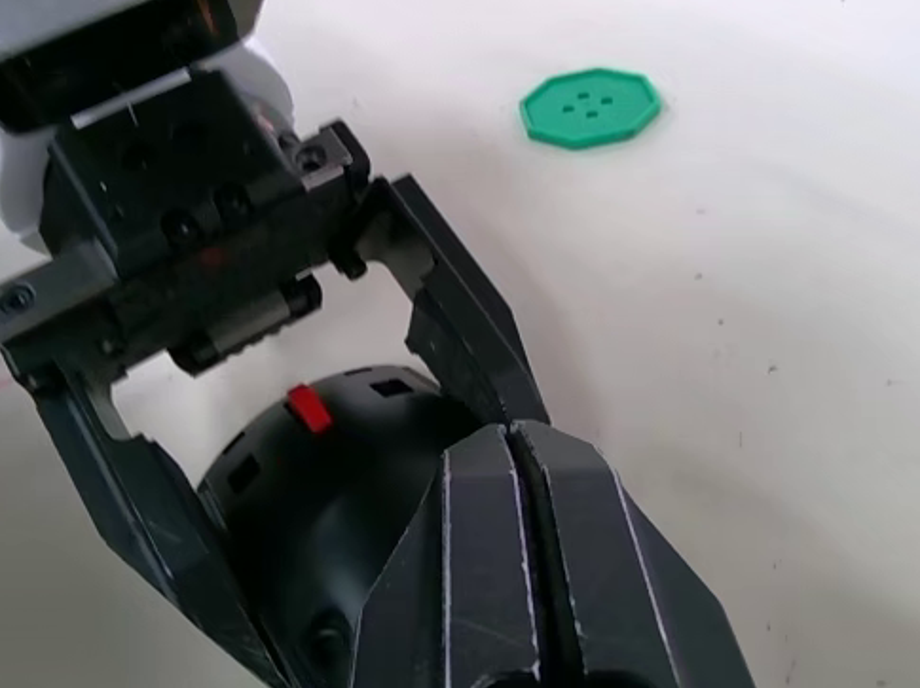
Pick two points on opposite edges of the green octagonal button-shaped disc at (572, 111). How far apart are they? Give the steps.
True span ≈ 4.6 cm
Edges: (525, 122), (655, 94)
Apparent span = √((655 − 525)² + (122 − 94)²) = 133 px
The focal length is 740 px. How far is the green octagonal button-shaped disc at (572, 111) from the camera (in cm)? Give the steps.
Distance from the camera = focal length × true span ÷ apparent span = 740 × 4.6 ÷ 133 = 25.6 cm
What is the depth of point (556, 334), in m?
0.19
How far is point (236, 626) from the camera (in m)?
0.13
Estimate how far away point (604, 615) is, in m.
0.06
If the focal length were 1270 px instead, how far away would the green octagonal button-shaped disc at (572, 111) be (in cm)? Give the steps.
Distance from the camera = focal length × true span ÷ apparent span = 1270 × 4.6 ÷ 133 = 43.9 cm
